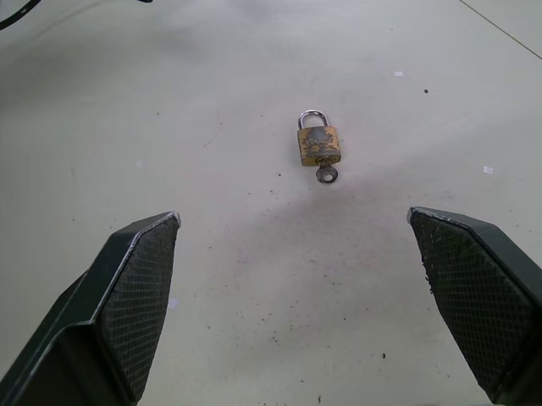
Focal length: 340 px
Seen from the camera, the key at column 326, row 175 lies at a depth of 19 cm.
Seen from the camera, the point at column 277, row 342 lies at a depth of 15 cm.
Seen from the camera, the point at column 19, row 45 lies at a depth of 28 cm.
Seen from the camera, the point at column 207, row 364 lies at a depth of 14 cm.
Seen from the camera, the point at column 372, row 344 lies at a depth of 14 cm.
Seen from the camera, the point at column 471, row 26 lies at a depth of 25 cm.
